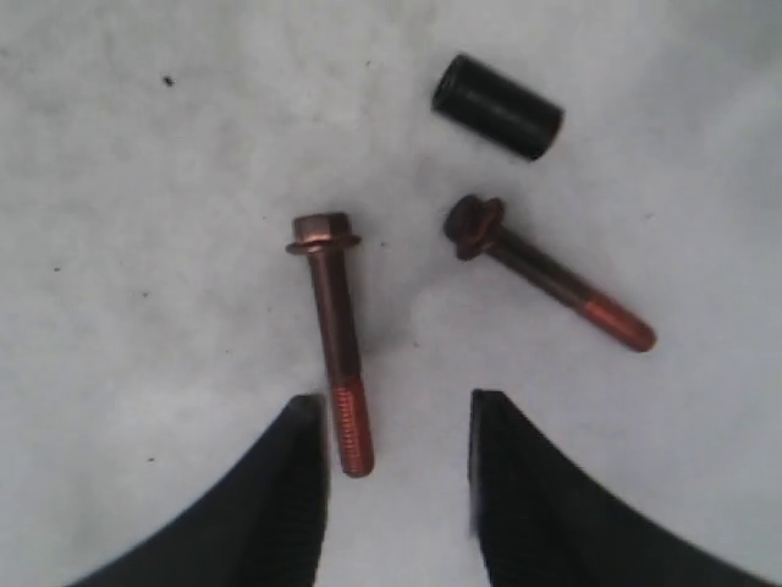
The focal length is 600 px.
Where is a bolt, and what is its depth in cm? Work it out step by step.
Position in the image: (324, 237)
Edge pixels: (321, 214), (335, 426)
Size in pixels = √((335 − 321)² + (426 − 214)²) = 212 px
Actual size ≈ 5.6 cm
Depth = focal length × actual size / size in pixels = 600 × 5.6 / 212 = 15.8 cm
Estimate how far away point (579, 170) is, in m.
0.172
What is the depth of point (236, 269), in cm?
15.5
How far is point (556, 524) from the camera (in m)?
0.072
